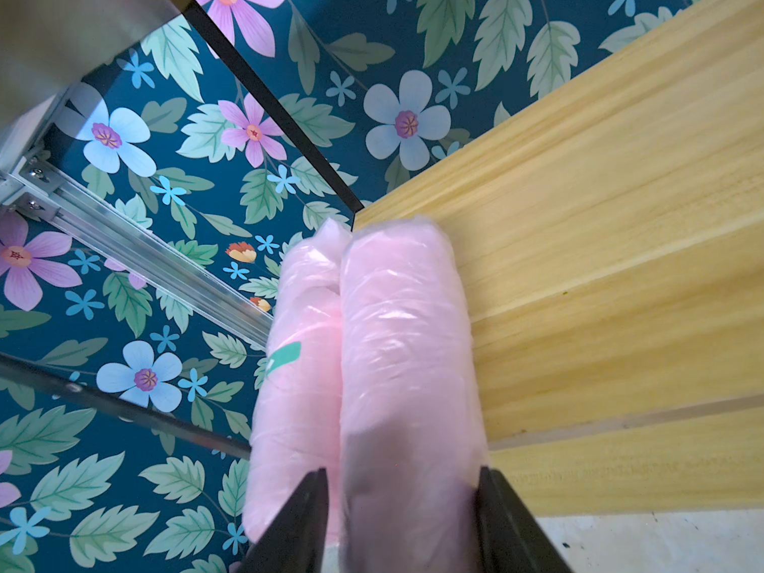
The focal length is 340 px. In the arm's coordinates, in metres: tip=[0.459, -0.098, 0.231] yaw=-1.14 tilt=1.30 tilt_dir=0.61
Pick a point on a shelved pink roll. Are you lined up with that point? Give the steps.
Shelved pink roll: at (400, 332)
Where the gripper would land if lowered vertically: (407, 486)
Error right in the picture ≈ 0.006 m, after correcting for the viewing angle (in raw pixels, the point is left of the landing spot)
Error up in the picture ≈ 0.040 m
Picture right, in the arm's axes = (cos(yaw), sin(yaw)) = (cos(-1.14), sin(-1.14)) = (0.418, -0.909)
Picture up, in the arm's axes = (-sin(yaw), cos(yaw)) = (0.909, 0.418)
Move = error right * picture right + error up * picture up = 0.006 * (0.418, -0.909) + 0.040 * (0.909, 0.418) = (0.039, 0.011) m
New position = tip + move = (0.459, -0.098) + (0.039, 0.011) = (0.498, -0.087) m
Distance to move = sqrt(0.039^2 + 0.011^2) = 0.041 m
Lined up (within 0.02 m)? 0.041 >= 0.02, so no
